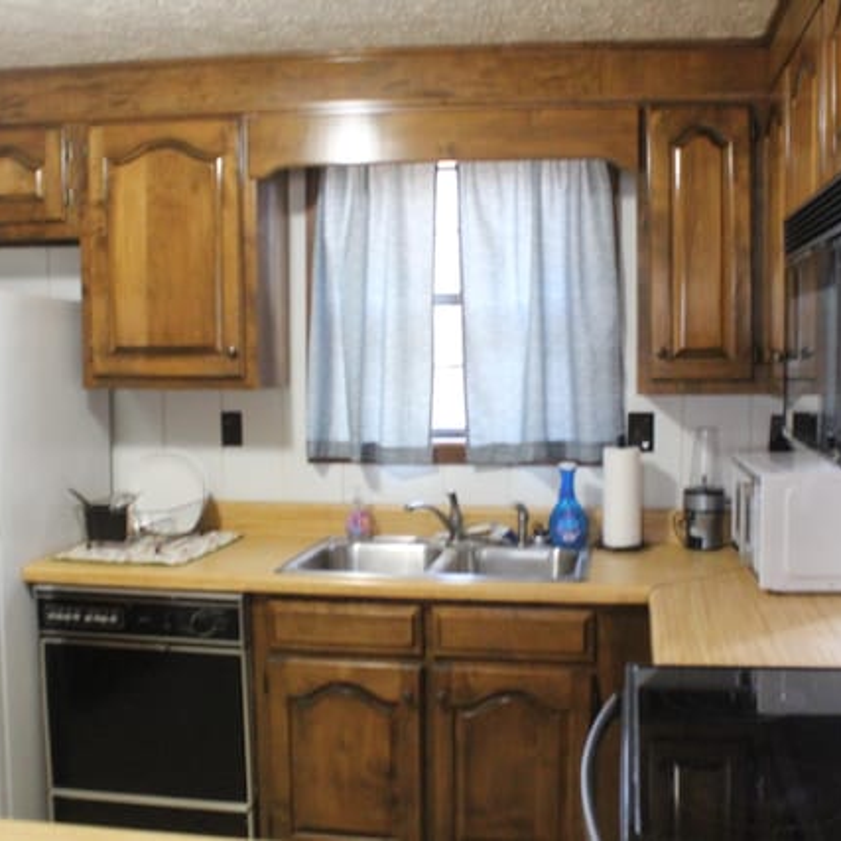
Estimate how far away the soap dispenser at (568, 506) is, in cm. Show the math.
Edge pixels: (568, 463), (568, 548)
Real size ≈ 25.1 cm
Size in the image = 548 − 463 = 85 px
Focal length ≈ 860 px
Distance from the camera = focal length × real size ÷ size in the image = 860 × 25.1 ÷ 85 = 254.0 cm
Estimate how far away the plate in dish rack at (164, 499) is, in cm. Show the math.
Edge pixels: (169, 451), (169, 537)
Real size ≈ 28.0 cm
Size in the image = 537 − 451 = 86 px
Distance from the camera = focal length × real size ÷ size in the image = 860 × 28.0 ÷ 86 = 280.0 cm
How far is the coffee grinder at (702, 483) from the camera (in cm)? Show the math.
Edge pixels: (705, 427), (704, 551)
Real size ≈ 36.5 cm
Size in the image = √((705 − 704)² + (551 − 427)²) = 124 px
Distance from the camera = focal length × real size ÷ size in the image = 860 × 36.5 ÷ 124 = 253.1 cm
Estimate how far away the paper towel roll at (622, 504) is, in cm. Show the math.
Edge pixels: (622, 446), (621, 550)
Real size ≈ 30.3 cm
Size in the image = √((622 − 621)² + (550 − 446)²) = 104 px
Distance from the camera = focal length × real size ÷ size in the image = 860 × 30.3 ÷ 104 = 250.6 cm
